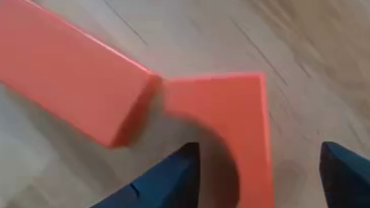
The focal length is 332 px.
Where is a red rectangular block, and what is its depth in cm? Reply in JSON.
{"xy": [55, 78], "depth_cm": 10.8}
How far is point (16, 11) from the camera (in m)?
0.110
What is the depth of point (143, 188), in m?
0.073
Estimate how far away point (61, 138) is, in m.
0.119
